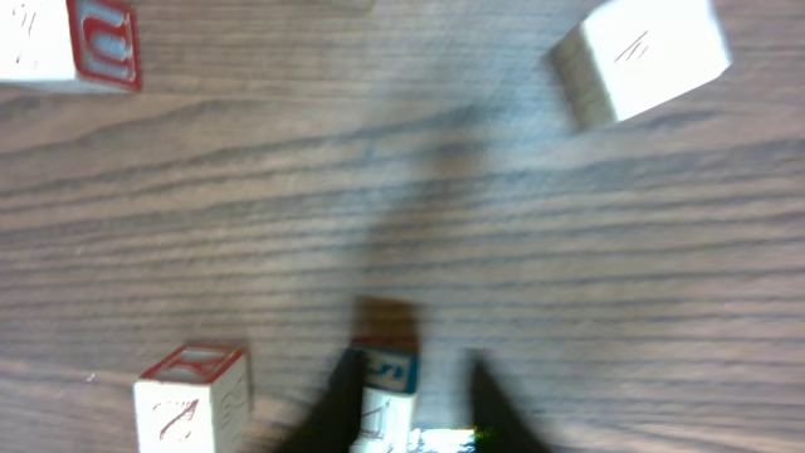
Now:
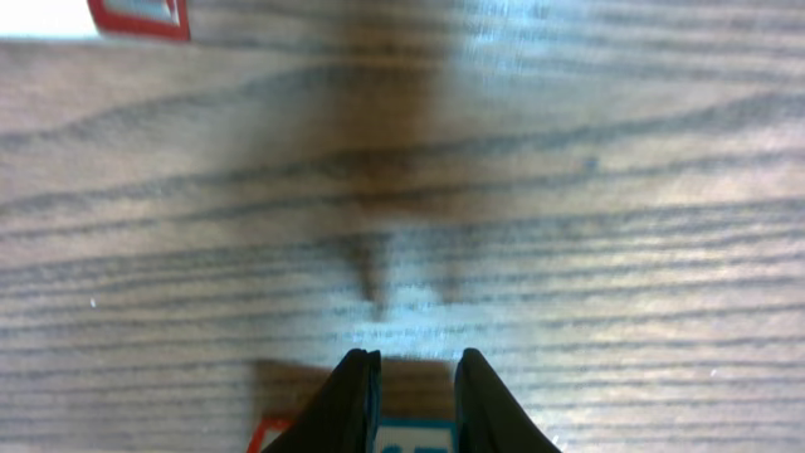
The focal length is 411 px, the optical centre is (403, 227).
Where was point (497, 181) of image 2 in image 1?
[313, 166]
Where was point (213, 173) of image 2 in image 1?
[151, 164]
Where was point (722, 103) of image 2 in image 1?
[443, 112]
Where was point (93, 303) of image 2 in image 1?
[79, 252]
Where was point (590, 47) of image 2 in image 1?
[355, 83]
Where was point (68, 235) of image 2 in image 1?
[69, 206]
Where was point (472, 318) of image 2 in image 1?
[310, 263]
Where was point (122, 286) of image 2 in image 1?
[96, 239]
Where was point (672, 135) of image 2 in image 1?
[416, 132]
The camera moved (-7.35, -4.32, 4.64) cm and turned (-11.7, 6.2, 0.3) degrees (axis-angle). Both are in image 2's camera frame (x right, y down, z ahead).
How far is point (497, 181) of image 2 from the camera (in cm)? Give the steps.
Match in image 1: (313, 166)
Lens distortion: small
Without the rotation = (313, 166) rotated by (11.7, -6.2, -0.3) degrees = (258, 73)
Disparity in x = 258 − 497 = -239 px
Pixels from centre = 258 − 403 = -145 px
Depth = (focal length × move right − pixels from centre × move ahead) ÷ disparity = (411 × (-7.35) − (-145) × 4.64) ÷ (-239) = (-3020.85 − (-672.8)) ÷ (-239) = -2348.05 ÷ (-239) = 9.8 cm
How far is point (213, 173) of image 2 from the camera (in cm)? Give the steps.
Match in image 1: (151, 164)
Lens distortion: small
Without the rotation = (151, 164) rotated by (11.7, -6.2, -0.3) degrees = (67, 67)
Disparity in x = 67 − 213 = -146 px
Pixels from centre = 67 − 403 = -336 px
Depth = (focal length × move right − pixels from centre × move ahead) ÷ disparity = (411 × (-7.35) − (-336) × 4.64) ÷ (-146) = (-3020.85 − (-1559.04)) ÷ (-146) = -1461.81 ÷ (-146) = 10.0 cm
